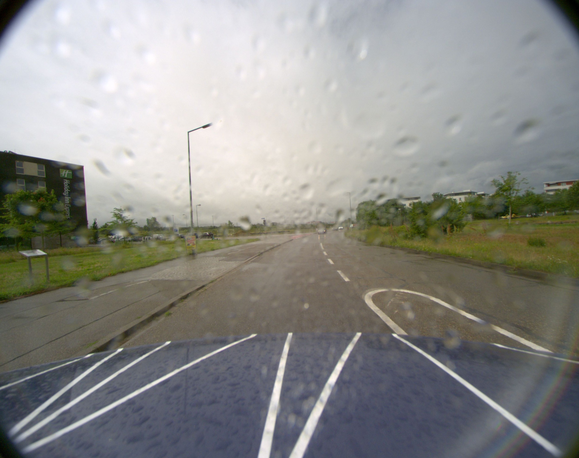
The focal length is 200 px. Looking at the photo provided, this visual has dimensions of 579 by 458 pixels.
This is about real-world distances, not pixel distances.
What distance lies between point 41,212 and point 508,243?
32.0m

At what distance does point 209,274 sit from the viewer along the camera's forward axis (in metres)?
7.95

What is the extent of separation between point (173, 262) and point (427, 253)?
44.6 ft

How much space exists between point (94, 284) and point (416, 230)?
18.3 metres

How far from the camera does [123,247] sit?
2458 cm

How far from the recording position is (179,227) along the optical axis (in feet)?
139

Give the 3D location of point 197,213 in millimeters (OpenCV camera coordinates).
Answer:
(-18852, -3598, 41126)

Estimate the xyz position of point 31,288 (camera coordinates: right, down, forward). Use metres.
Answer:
(-7.18, 1.59, 5.64)

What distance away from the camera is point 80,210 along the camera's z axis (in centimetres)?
4057

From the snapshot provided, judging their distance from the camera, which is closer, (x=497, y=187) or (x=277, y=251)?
(x=277, y=251)

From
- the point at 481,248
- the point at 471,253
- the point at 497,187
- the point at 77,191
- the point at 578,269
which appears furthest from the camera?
the point at 77,191

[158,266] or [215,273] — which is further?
[158,266]

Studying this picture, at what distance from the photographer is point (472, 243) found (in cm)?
1110

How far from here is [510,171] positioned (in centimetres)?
1973

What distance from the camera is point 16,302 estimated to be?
495cm

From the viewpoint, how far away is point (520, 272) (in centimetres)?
616

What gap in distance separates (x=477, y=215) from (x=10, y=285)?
10330 cm

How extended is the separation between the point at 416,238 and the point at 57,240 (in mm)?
57482

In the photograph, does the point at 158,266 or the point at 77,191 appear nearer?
the point at 158,266

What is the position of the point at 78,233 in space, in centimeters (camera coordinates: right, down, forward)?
(-4192, 45, 4026)

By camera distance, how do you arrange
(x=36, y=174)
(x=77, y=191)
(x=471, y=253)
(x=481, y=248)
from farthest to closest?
(x=77, y=191), (x=36, y=174), (x=481, y=248), (x=471, y=253)

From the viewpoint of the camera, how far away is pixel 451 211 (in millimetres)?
16847

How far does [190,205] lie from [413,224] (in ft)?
53.8
